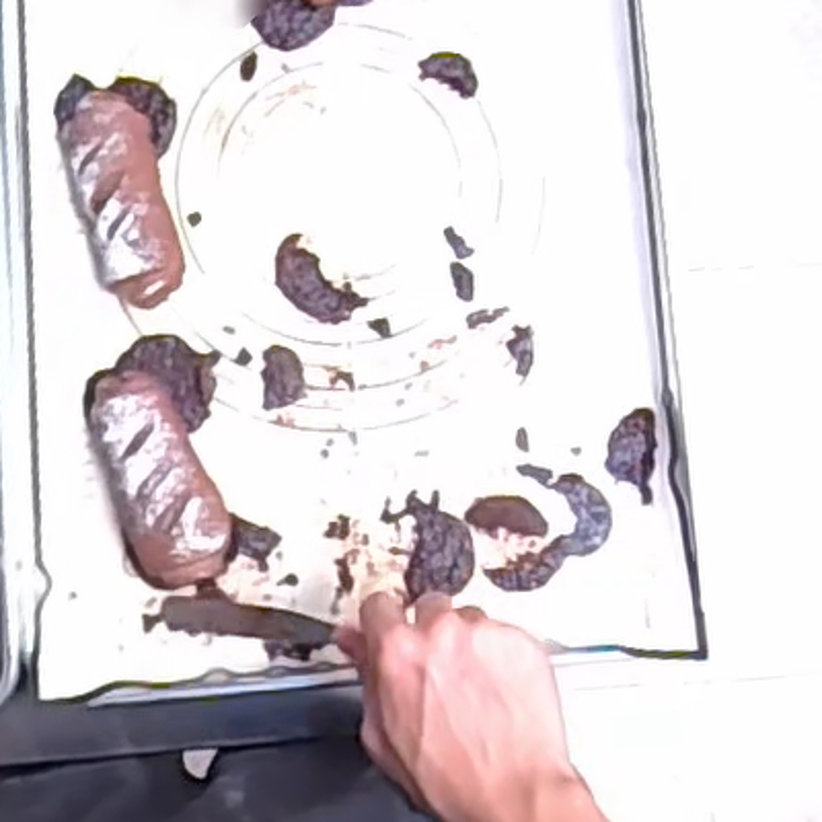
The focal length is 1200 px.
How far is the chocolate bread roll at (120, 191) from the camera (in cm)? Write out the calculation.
Edge pixels: (86, 79), (143, 309)
Actual size ≈ 14.2 cm
Size in pixels = √((143 - 86)² + (309 - 79)²) = 237 px
Distance from the camera = focal length · actual size / size in pixels = 1200 · 14.2 / 237 = 71.9 cm
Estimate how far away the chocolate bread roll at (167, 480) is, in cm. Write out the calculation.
Edge pixels: (123, 370), (194, 586)
Actual size ≈ 13.3 cm
Size in pixels = √((194 - 123)² + (586 - 370)²) = 227 px
Distance from the camera = focal length · actual size / size in pixels = 1200 · 13.3 / 227 = 70.3 cm
